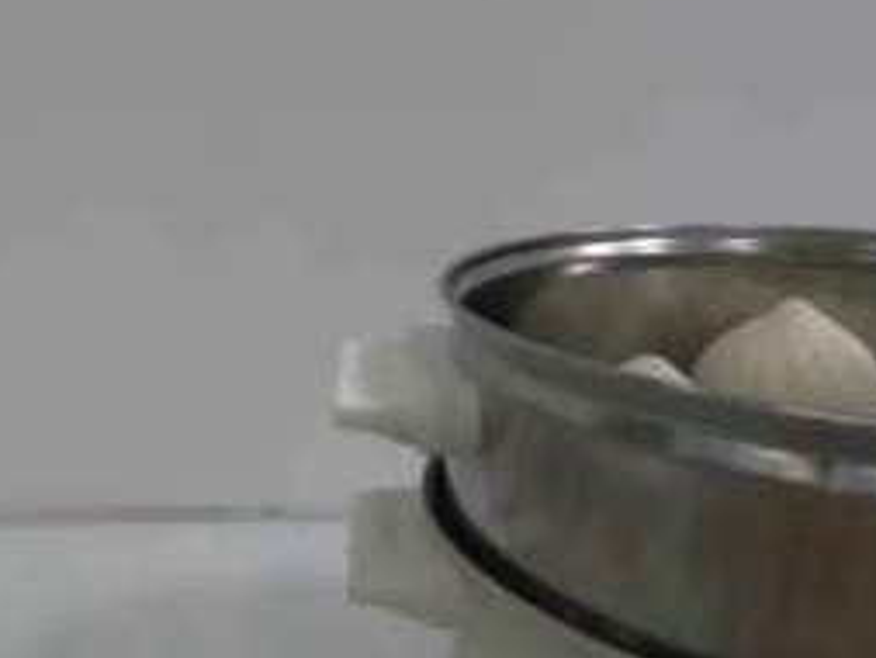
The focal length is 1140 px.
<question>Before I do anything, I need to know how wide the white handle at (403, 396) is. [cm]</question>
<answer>4.2 cm</answer>
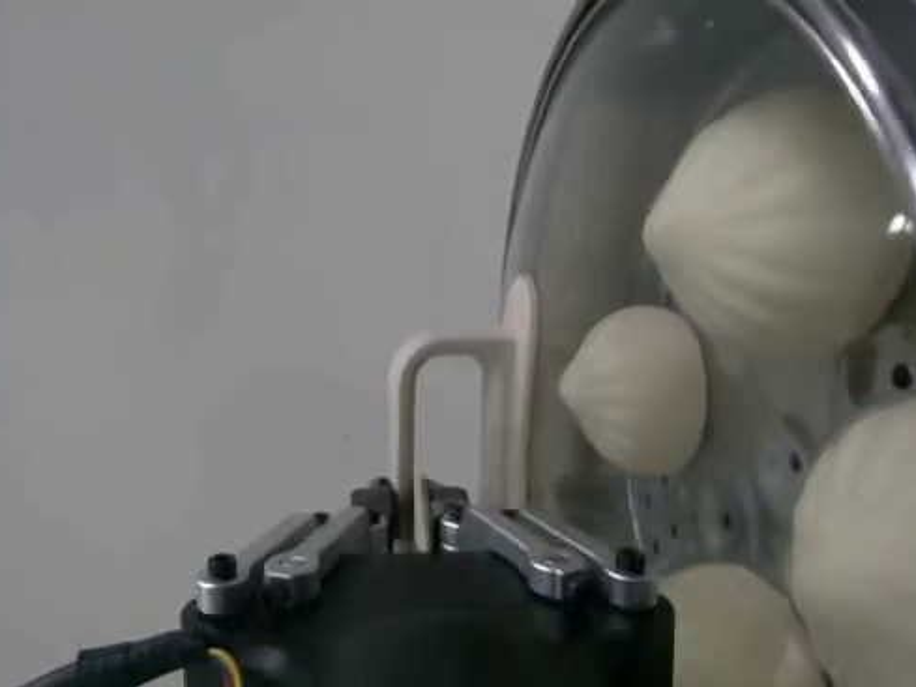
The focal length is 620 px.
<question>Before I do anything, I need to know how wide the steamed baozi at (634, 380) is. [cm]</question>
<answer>5.9 cm</answer>
